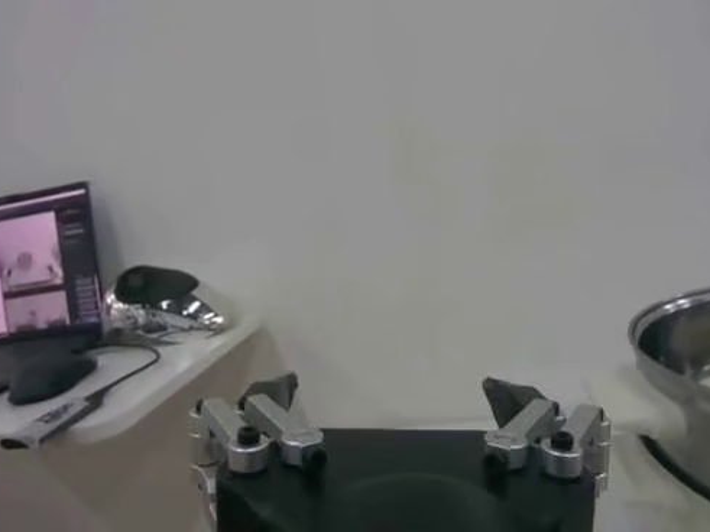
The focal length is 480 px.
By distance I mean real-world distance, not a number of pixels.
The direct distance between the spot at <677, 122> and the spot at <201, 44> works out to 674 mm.
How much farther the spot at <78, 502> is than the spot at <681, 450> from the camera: 597 mm.
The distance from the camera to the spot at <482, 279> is 688 mm.
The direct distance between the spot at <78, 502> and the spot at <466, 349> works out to 762 mm.
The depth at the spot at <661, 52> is 593 mm.
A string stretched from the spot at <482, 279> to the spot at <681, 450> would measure 412 mm.
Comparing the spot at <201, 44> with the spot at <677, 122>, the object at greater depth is the spot at <201, 44>.
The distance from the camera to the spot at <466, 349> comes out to 709 mm.
